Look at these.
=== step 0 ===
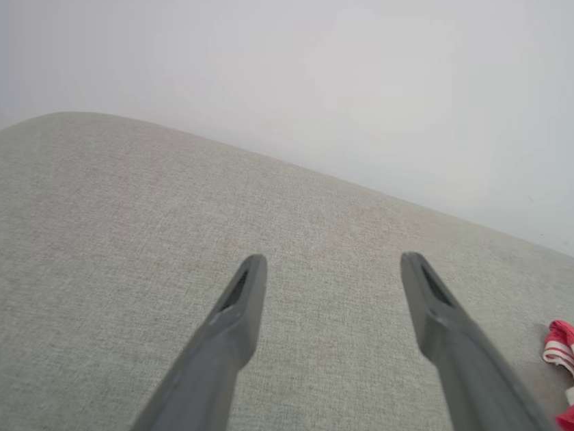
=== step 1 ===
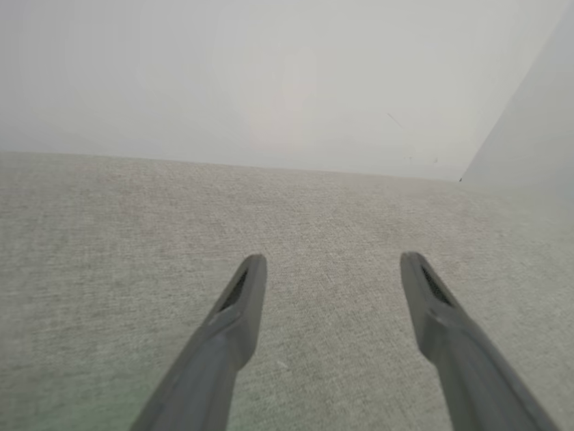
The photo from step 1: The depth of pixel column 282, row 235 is 0.206 m.
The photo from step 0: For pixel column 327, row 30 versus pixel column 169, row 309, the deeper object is pixel column 327, row 30.
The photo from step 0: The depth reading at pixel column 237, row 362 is 0.079 m.
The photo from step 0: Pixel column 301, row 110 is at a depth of 0.560 m.
